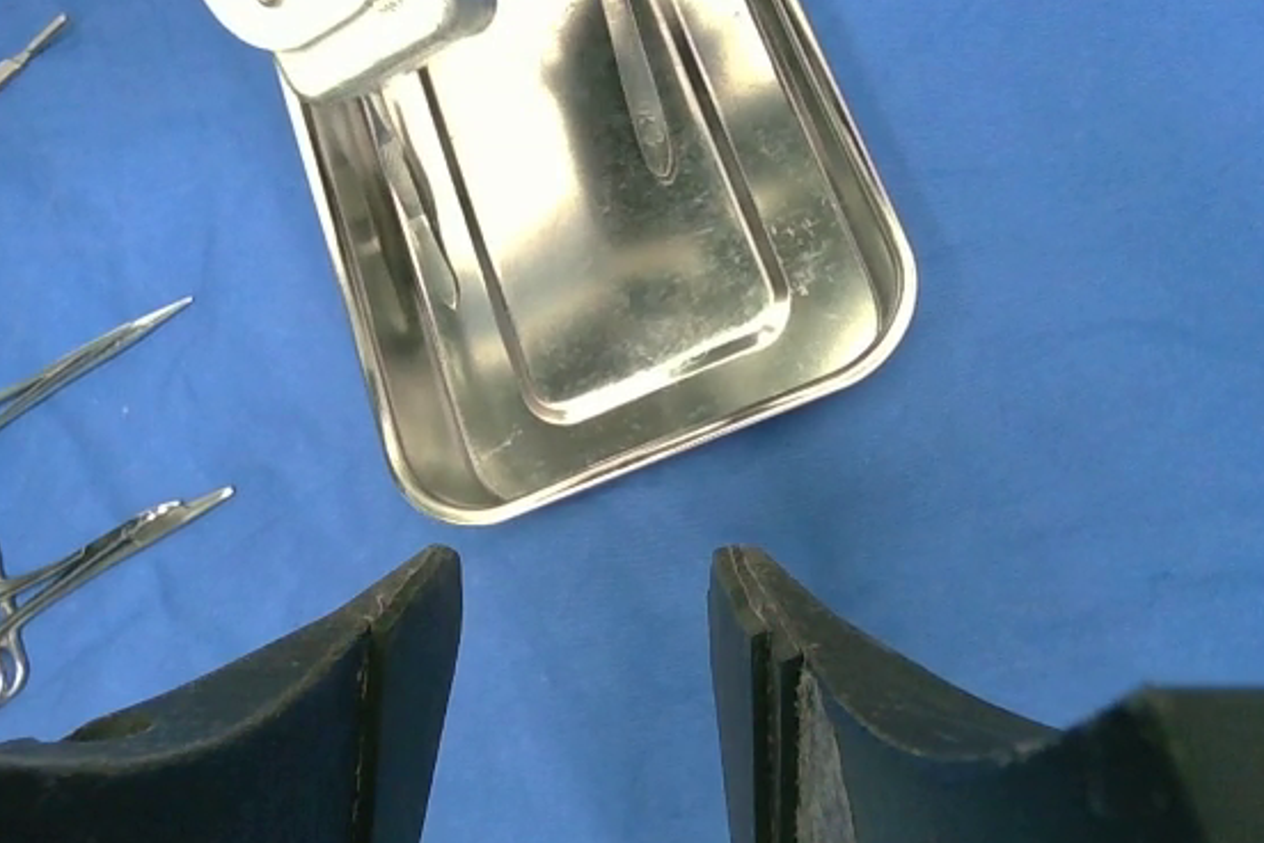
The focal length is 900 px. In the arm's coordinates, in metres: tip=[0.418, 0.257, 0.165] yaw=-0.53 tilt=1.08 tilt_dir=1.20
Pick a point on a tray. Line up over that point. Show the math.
Tray: pixel (580, 308)
Where the gripper would land: (718, 588)
Offset right in the picture ≈ -0.044 m
Offset up in the picture ≈ 0.093 m
Picture right, in the arm's axes = (cos(yaw), sin(yaw)) = (cos(-0.53), sin(-0.53)) = (0.863, -0.506)
Picture up, in the arm's axes = (-sin(yaw), cos(yaw)) = (0.506, 0.863)
Move = offset right × picture right + offset up × picture up = -0.044 × (0.863, -0.506) + 0.093 × (0.506, 0.863) = (0.009, 0.103) m
Goal = tip + move = (0.418, 0.257) + (0.009, 0.103) = (0.427, 0.360) m
Length of the move = √(0.009² + 0.103²) = 0.103 m
Lined up before the move (within 0.02 m)? 0.103 ≥ 0.02, so no
